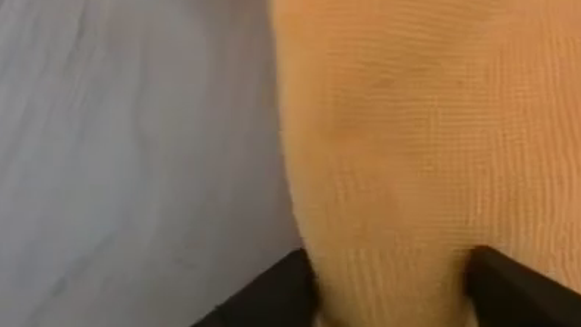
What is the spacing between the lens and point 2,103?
0.329 ft

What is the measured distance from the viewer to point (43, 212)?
0.10 meters

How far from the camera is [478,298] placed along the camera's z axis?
0.308 feet

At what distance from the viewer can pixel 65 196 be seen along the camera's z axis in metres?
0.10

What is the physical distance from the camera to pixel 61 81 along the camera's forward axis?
3.99 inches

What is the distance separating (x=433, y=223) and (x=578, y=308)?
0.109ft

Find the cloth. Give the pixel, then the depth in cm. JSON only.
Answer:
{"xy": [391, 287], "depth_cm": 9.2}

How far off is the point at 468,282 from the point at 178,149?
0.224ft

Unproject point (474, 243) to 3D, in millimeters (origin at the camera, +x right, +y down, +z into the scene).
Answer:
(40, 17, 98)

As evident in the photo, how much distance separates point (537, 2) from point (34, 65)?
10.8 cm

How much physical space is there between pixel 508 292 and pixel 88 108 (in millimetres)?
88

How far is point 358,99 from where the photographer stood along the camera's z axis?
0.10 metres

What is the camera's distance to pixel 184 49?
0.340ft

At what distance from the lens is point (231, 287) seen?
9.8 centimetres

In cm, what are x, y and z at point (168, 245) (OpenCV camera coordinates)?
(-2.4, 1.7, 9.9)
